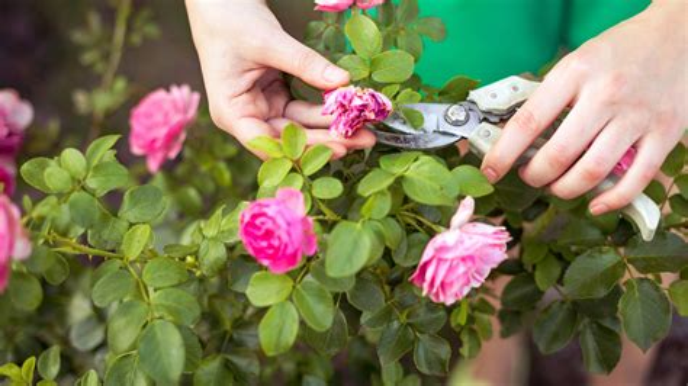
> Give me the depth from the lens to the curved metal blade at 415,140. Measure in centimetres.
89.0 centimeters.
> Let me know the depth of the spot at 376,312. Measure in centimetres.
89.7 centimeters.
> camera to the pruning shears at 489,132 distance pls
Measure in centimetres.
87.6 centimeters.
